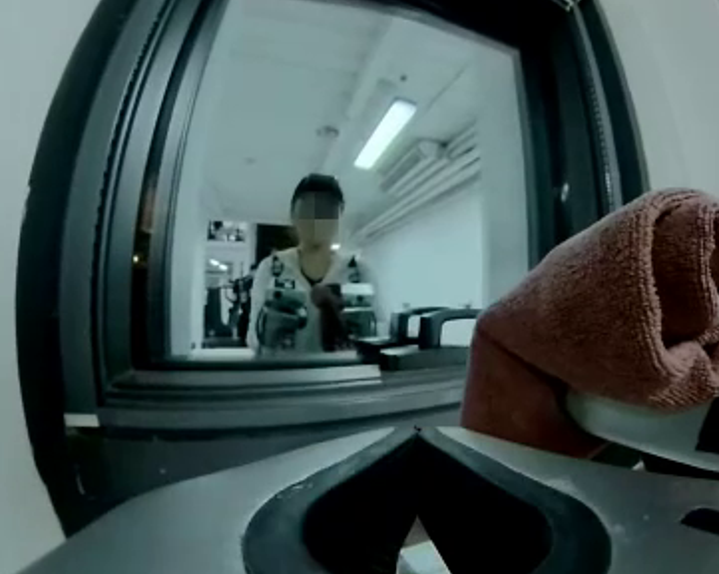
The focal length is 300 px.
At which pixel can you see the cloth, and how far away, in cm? (622, 301), 5.2 centimetres
